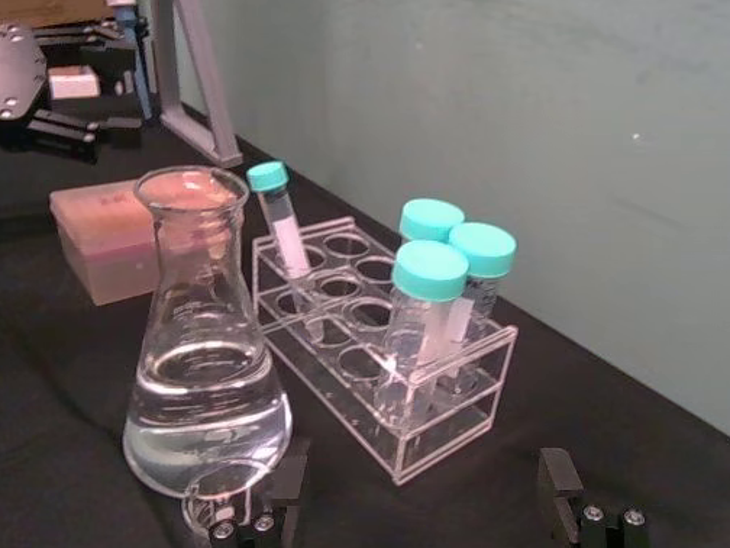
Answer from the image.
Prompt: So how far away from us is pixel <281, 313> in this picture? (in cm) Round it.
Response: about 41 cm

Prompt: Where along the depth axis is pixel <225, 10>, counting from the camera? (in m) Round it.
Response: about 1.37 m

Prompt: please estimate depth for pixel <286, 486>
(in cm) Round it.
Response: about 15 cm

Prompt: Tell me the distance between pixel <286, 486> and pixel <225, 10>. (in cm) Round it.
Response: about 143 cm

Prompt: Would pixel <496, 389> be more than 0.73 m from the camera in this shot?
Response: nope

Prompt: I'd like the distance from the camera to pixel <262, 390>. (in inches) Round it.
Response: about 11 in

